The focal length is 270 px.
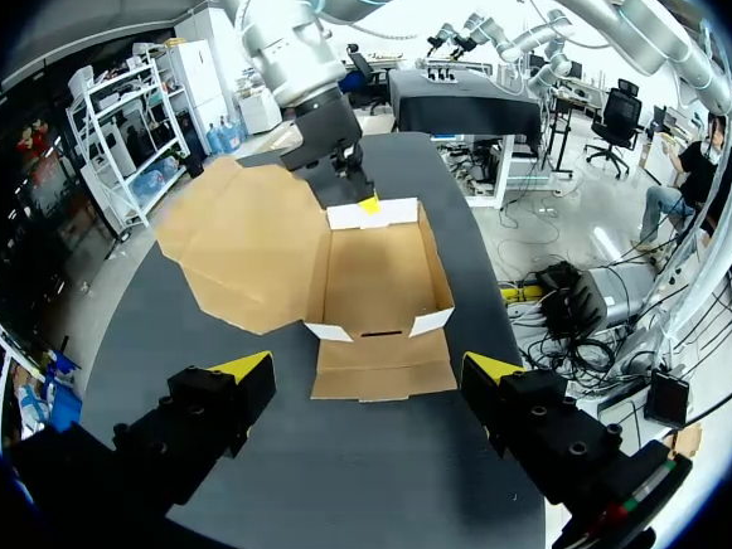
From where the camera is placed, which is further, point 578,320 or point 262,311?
point 578,320

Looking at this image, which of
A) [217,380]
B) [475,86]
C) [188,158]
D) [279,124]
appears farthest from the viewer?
[279,124]

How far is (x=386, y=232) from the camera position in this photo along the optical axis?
0.392m

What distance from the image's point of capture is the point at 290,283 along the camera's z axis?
27.8 centimetres

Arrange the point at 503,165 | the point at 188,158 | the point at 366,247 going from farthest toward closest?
the point at 188,158, the point at 503,165, the point at 366,247

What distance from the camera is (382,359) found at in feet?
0.872

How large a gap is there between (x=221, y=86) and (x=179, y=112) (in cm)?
105.6

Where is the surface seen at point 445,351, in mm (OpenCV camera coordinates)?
(82, 81, 261)

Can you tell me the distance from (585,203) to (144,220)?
170.59 inches

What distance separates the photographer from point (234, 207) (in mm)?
249

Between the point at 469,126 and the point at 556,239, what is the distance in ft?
2.977

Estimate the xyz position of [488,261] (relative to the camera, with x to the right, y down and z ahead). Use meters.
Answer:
(0.165, -0.017, 0.333)

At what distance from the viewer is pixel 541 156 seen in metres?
1.390

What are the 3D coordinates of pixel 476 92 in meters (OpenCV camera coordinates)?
(0.565, -0.919, 1.033)

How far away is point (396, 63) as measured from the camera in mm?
3246

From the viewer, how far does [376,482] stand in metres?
0.185

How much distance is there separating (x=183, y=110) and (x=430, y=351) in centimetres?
442.7

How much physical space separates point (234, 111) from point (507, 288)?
471.1 cm

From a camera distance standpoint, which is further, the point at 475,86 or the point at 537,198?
the point at 537,198

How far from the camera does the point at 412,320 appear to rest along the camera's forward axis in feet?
0.955

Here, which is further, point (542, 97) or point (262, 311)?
point (542, 97)

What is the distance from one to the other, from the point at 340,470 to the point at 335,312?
0.585ft

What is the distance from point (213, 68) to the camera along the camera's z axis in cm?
285.1
